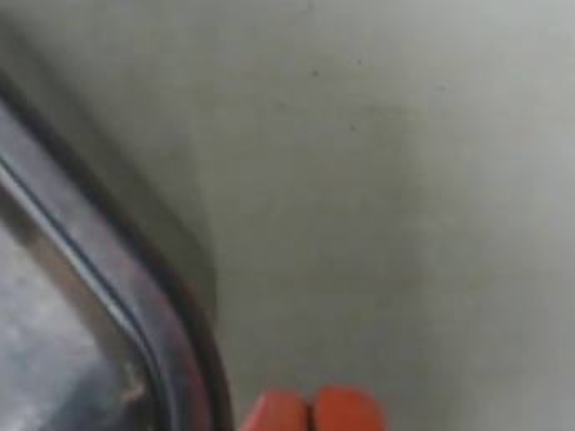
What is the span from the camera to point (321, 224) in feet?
0.652

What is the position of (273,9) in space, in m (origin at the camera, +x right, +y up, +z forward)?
(-0.003, 0.049, 0.195)

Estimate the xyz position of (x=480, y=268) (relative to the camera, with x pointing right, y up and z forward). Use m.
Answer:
(0.045, -0.012, 0.190)

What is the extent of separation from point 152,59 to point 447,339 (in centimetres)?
9.9

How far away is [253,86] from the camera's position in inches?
7.83

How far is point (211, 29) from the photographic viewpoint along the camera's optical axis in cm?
20.0

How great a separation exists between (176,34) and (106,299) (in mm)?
88

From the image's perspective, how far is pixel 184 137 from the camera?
205mm

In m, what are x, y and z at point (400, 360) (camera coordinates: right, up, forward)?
(0.027, -0.035, 0.198)

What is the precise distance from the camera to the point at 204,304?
20.5 cm

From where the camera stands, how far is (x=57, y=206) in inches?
5.31

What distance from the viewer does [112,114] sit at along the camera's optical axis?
0.684 ft

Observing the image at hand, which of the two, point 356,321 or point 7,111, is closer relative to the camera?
point 7,111

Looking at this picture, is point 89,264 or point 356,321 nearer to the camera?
point 89,264

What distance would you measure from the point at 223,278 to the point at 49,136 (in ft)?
0.258

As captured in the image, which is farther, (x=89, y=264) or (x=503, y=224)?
(x=503, y=224)

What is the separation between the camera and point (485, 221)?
189 mm

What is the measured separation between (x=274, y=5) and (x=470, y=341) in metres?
0.092

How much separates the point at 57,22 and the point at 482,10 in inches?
4.08

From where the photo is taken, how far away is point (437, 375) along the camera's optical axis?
7.71 inches
